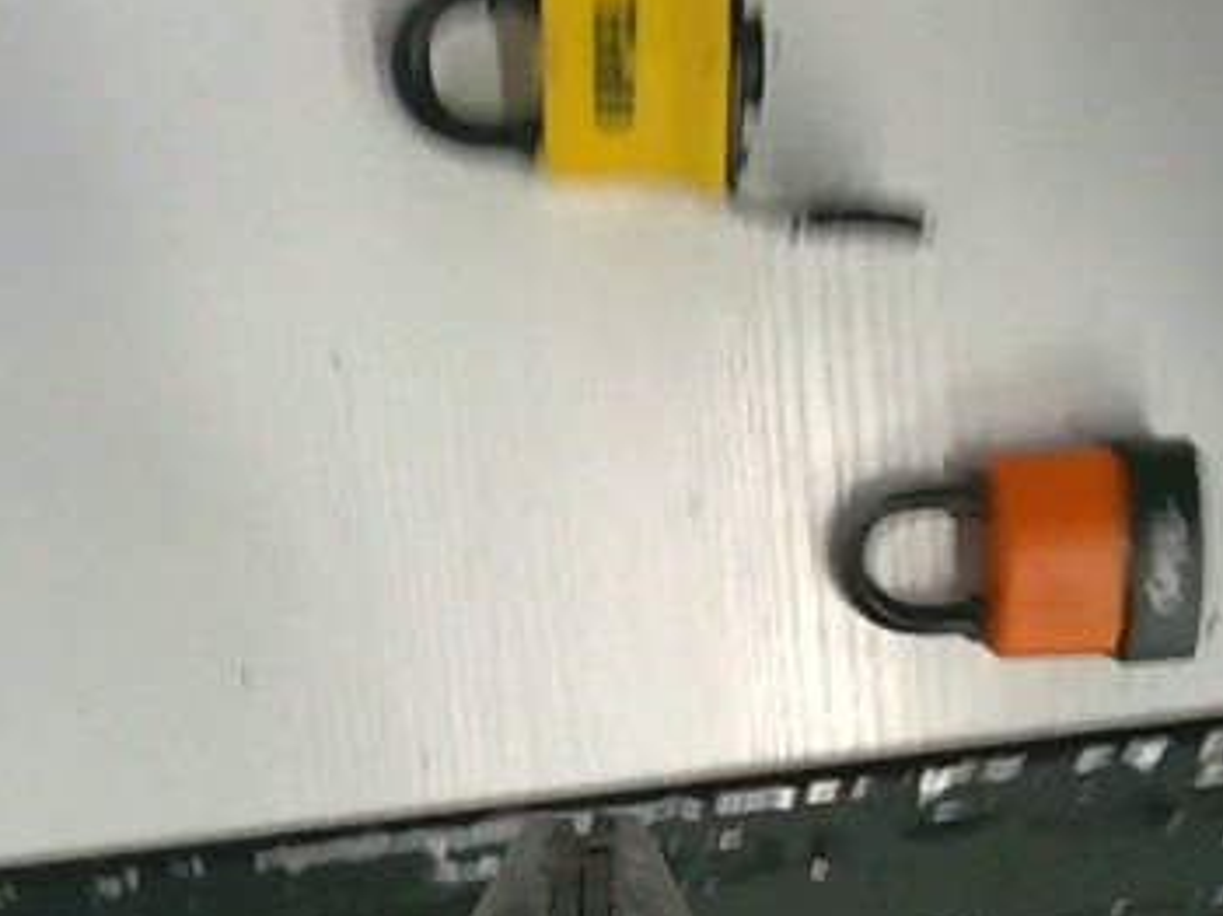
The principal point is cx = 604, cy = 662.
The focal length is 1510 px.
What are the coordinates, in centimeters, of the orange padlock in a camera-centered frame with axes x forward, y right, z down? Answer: 30.8, 9.9, -2.8
